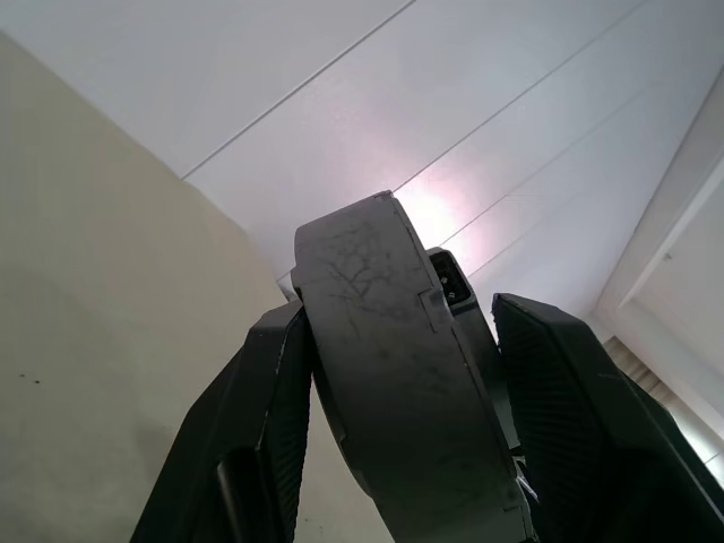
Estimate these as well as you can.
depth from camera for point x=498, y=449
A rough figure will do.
8 cm
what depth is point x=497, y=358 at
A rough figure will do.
9 cm
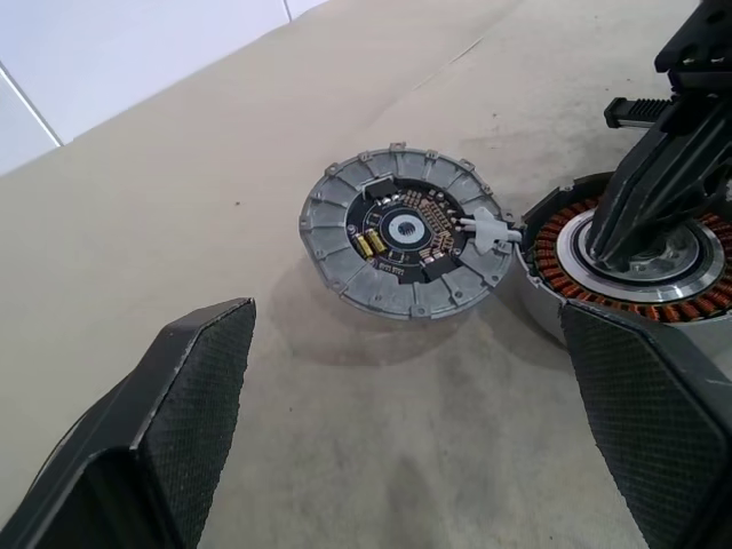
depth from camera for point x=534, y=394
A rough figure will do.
17 cm
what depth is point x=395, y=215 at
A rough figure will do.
19 cm
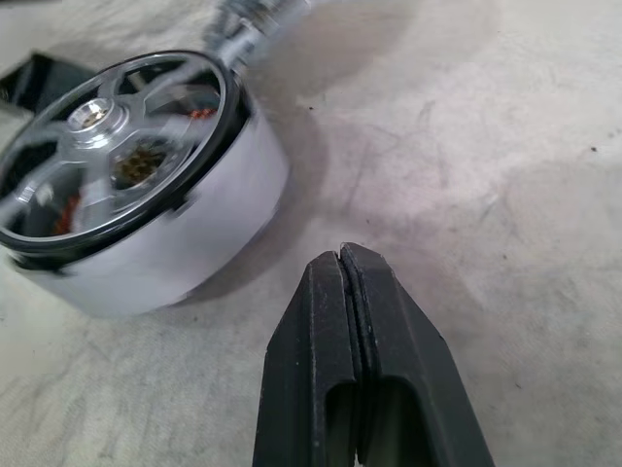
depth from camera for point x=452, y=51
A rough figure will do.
16 cm
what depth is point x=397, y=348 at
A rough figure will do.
6 cm
